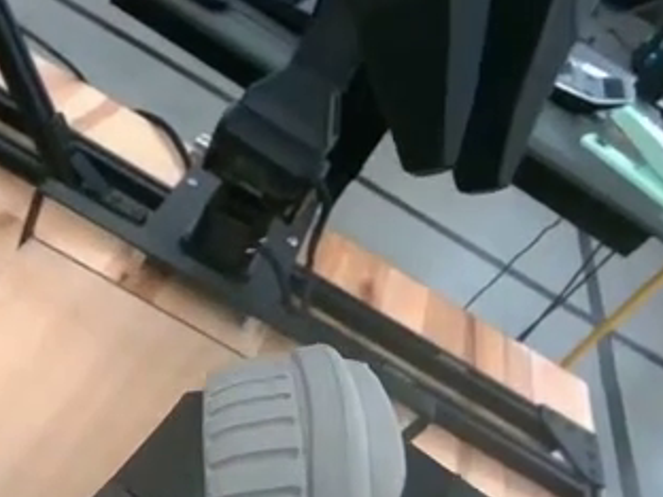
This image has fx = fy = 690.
Operator: What distance separates pixel 37,300 from the camera?
A: 0.452 meters B: 0.104 meters C: 0.277 meters D: 0.170 meters
Robot: C
Operator: How far is pixel 438,192 from me, looking through this camera?
A: 0.810 meters B: 6.257 meters C: 1.601 meters D: 3.165 meters
Robot: D
Operator: Guess how far pixel 275,224 is from the lens.
A: 0.426 meters B: 0.204 meters C: 0.615 meters D: 0.295 meters
Robot: C
Operator: Quick one: depth of pixel 570,241?
A: 7.869 meters B: 3.500 meters C: 5.248 meters D: 2.334 meters
Robot: B
